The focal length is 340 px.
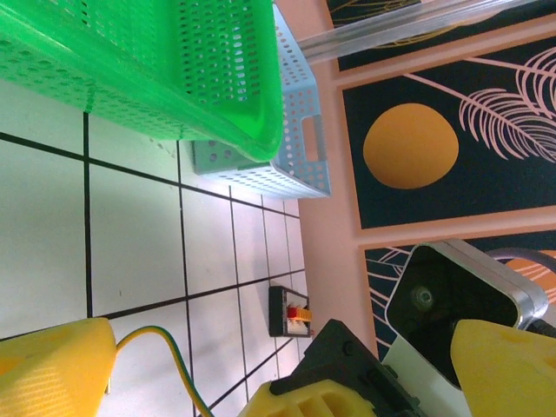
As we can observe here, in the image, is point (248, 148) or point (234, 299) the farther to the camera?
point (234, 299)

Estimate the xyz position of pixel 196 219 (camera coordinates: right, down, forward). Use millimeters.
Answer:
(-76, 8, 329)

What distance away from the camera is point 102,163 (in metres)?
0.228

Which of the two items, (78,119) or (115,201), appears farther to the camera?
(115,201)

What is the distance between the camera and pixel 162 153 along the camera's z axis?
291 millimetres

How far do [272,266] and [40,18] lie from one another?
43.8 cm

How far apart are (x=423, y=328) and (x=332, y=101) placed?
689mm

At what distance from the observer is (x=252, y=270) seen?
0.434 metres

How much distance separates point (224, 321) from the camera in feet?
1.151

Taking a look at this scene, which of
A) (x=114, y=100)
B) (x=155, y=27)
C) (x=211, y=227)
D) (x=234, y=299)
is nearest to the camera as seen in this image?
(x=114, y=100)

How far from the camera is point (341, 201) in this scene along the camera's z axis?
0.724 m

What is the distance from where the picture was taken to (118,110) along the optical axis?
7.57 inches

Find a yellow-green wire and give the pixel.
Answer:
[155,328]

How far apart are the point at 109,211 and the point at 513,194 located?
672 millimetres

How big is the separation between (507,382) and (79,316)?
0.206 metres

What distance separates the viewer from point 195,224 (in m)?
0.325

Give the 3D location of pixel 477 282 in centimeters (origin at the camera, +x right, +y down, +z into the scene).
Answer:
(6.8, 2.4, 11.5)

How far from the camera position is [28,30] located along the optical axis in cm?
8.8
